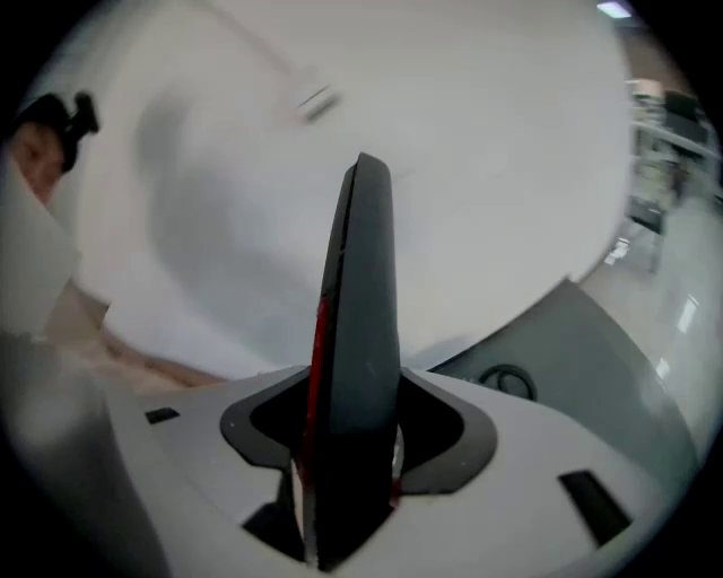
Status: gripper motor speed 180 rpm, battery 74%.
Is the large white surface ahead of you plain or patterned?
Plain, with soft shadows
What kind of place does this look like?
An indoor lab or workroom
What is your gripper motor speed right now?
My gripper motor speed is 180 rpm.
Guess how far the point at (359, 329) is from the lens. Tell me briefly.
Depth: 97mm.
Depth of point (418, 147) from the viewer? Tell me briefly.
That's 299mm.
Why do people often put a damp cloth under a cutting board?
It keeps the board from sliding around while they chop.
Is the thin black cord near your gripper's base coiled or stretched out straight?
The black cord is coiled into a loop.
